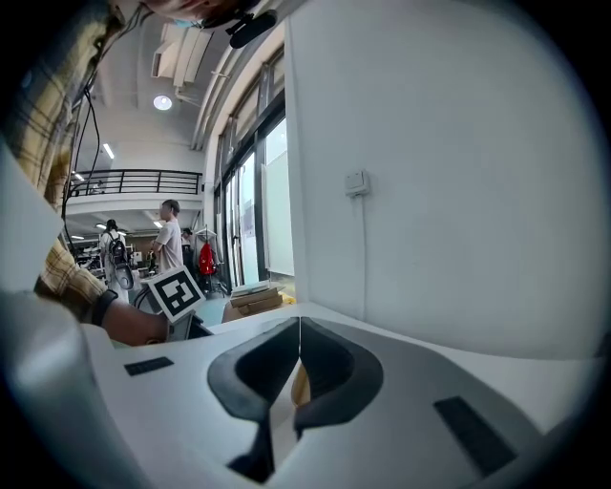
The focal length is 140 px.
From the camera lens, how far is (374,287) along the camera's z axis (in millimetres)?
470

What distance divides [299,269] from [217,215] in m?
3.564

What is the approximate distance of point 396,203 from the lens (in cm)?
40.8

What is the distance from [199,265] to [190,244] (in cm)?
54.9

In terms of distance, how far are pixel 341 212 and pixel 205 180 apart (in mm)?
4294

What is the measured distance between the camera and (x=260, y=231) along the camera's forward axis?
164.3cm

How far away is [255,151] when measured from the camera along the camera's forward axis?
63.72 inches

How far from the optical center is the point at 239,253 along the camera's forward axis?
2.201 meters

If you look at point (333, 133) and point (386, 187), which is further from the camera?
point (333, 133)

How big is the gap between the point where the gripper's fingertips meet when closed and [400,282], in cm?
44.6

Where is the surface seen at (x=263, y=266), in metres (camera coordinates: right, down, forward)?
(-0.460, 0.265, 1.643)

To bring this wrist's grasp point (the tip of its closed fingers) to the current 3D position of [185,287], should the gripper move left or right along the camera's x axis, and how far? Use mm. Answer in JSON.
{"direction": "left", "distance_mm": 163}

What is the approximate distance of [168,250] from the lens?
1.107m

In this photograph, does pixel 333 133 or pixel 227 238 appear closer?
pixel 333 133

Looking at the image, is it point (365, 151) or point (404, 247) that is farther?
point (365, 151)

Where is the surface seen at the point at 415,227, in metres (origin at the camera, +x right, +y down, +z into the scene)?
(0.344, -0.050, 0.370)

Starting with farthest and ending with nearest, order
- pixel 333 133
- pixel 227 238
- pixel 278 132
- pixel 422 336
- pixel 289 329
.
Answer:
pixel 227 238, pixel 278 132, pixel 333 133, pixel 422 336, pixel 289 329

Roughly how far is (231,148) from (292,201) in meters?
2.617

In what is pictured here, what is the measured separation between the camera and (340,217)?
56.6 centimetres

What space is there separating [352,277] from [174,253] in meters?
1.582

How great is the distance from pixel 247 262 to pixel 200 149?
4.730 meters

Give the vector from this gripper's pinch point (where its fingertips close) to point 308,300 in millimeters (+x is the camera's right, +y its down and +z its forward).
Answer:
(40, 229, 590)

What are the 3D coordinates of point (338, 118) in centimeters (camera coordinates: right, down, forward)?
(16.5, -57.4, 52.5)

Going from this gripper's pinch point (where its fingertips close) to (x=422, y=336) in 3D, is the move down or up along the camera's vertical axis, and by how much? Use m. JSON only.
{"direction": "down", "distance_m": 0.242}

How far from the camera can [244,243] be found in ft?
6.800

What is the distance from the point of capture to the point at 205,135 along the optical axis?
11.601 ft

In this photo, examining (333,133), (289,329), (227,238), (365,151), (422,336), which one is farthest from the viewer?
(227,238)
